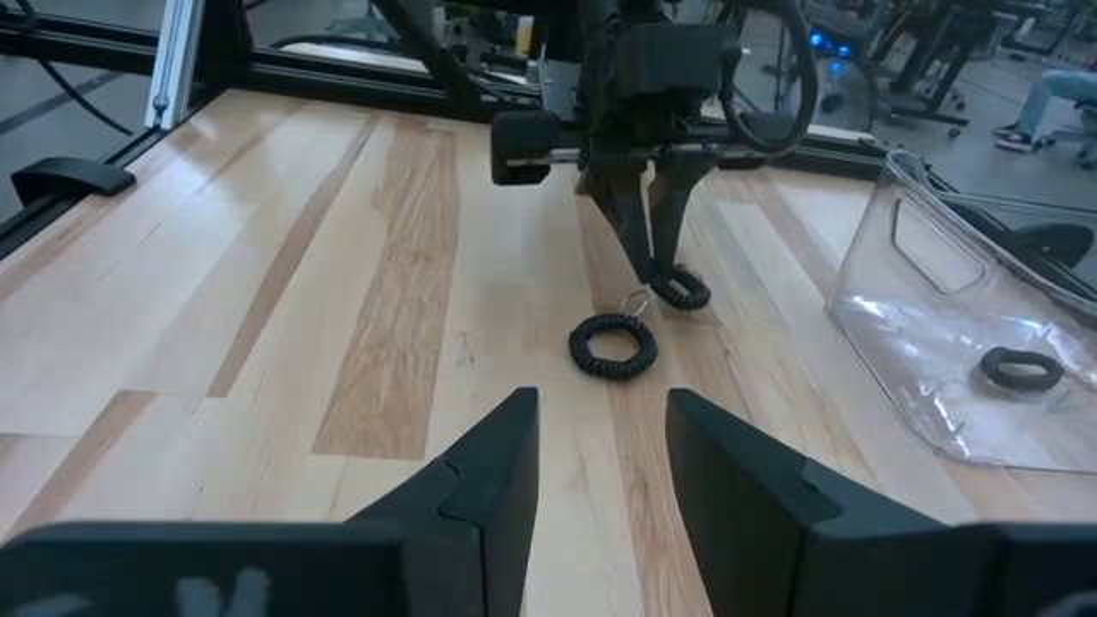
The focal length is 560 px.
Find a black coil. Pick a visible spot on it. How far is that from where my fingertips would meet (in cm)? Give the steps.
Where the fingertips would meet: at (608, 409), depth: about 10.9 cm
Black coil: at (611, 369), depth: about 29.2 cm
Ahead = object depth - fingertip depth = 29.2 - 10.9 = 18.3 cm
Right of the fingertips: about 1.9 cm
Down from the fingertips: about 1.0 cm
Distance = sqrt(ahead^2 + right^2 + down^2) = sqrt(18.3^2 + 1.9^2 + 1.0^2) = 18.4 cm
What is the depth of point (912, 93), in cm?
365.0
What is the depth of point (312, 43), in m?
0.594
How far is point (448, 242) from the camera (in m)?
0.372
